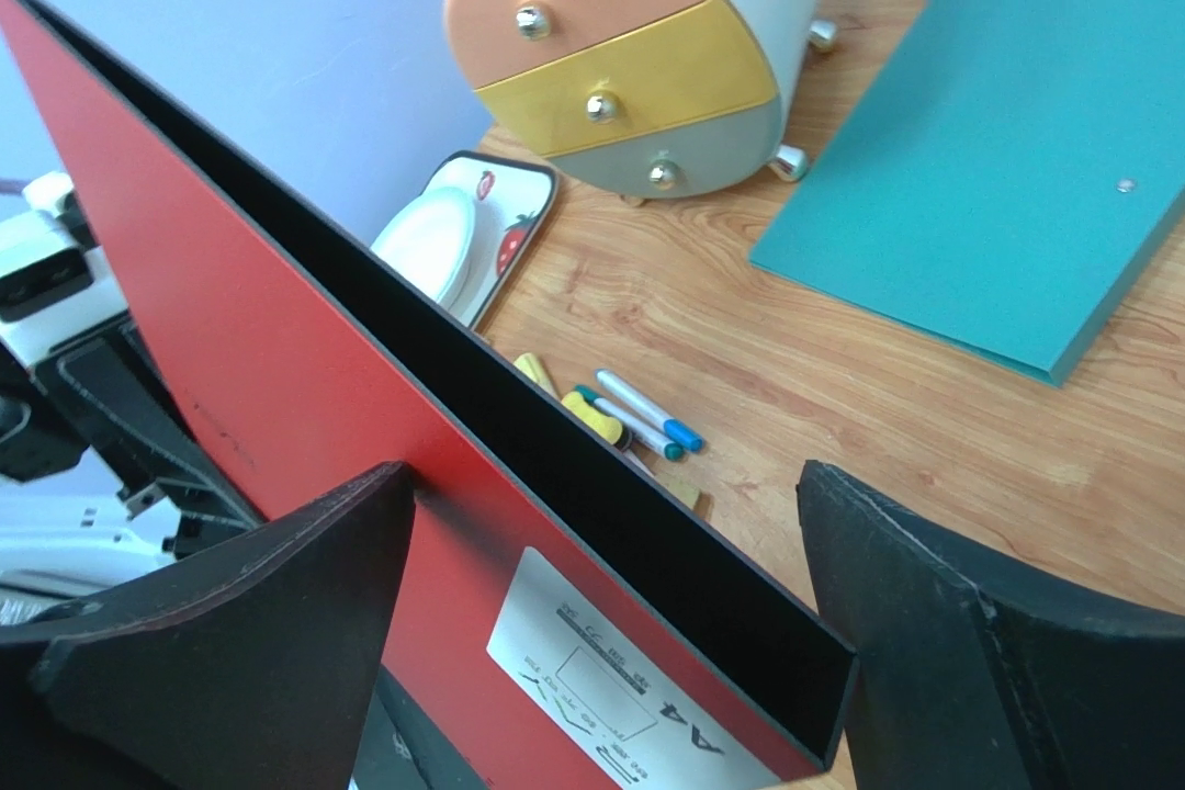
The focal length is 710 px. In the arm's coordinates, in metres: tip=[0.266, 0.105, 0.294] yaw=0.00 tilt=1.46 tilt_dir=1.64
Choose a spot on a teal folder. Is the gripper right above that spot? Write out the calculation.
Teal folder: pixel (982, 212)
Where the gripper would land: (602, 473)
Gap right in the image: about 0.092 m
Gap up in the image: about 0.251 m
Image right, in the arm's axes = (cos(yaw), sin(yaw)) = (cos(0.00), sin(0.00)) = (1.000, 0.000)
Image up, in the arm's axes = (-sin(yaw), cos(yaw)) = (0.000, 1.000)
Move = gap right * image right + gap up * image up = 0.092 * (1.000, 0.000) + 0.251 * (0.000, 1.000) = (0.092, 0.251) m
Target = tip + move = (0.266, 0.105) + (0.092, 0.251) = (0.358, 0.356) m
Length of the move = sqrt(0.092^2 + 0.251^2) = 0.267 m
Lined up (within 0.02 m)? 0.267 >= 0.02, so no
